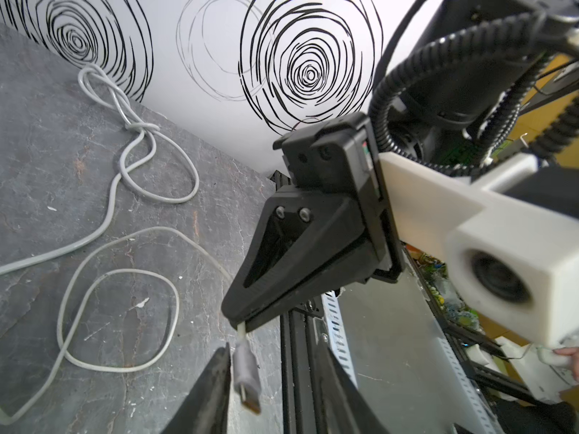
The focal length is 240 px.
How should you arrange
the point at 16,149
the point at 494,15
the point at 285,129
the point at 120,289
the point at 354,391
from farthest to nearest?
the point at 285,129 > the point at 16,149 > the point at 120,289 > the point at 494,15 > the point at 354,391

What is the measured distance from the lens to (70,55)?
49.9 centimetres

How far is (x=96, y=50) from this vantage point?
49.9 centimetres

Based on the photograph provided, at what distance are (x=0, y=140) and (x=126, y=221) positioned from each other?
173 mm

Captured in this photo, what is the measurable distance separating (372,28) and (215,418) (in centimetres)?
66.2

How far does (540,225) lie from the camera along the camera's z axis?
7.4 cm

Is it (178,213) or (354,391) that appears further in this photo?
(178,213)

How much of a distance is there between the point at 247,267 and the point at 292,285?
29 mm

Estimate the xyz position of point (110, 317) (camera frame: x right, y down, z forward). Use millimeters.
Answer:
(-183, 96, 234)

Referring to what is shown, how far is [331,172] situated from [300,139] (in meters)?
0.027

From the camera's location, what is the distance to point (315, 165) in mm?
130

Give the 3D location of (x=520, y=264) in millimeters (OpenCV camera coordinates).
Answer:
(64, 12, 73)

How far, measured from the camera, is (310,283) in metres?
0.122

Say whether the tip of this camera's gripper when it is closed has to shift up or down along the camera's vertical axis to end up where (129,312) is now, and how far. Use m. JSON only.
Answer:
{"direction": "down", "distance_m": 0.044}

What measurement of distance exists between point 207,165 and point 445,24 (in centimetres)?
45.7

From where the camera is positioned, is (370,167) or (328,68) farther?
(328,68)

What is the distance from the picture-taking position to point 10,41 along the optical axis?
39.5 cm

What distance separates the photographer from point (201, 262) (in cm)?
34.3

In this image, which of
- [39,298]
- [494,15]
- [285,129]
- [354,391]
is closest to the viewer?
[354,391]

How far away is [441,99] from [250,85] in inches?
19.94

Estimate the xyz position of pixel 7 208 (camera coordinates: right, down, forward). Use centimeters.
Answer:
(-30.1, -0.8, 23.6)

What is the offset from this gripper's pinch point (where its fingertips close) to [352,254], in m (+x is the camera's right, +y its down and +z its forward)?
(0.039, -0.033, 0.034)

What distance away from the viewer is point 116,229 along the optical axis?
0.971 ft

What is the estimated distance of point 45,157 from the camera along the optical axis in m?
0.298

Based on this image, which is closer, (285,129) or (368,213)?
(368,213)

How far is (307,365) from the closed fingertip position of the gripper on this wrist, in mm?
285

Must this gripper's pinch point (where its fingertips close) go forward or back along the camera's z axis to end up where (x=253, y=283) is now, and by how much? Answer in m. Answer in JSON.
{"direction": "forward", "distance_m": 0.035}
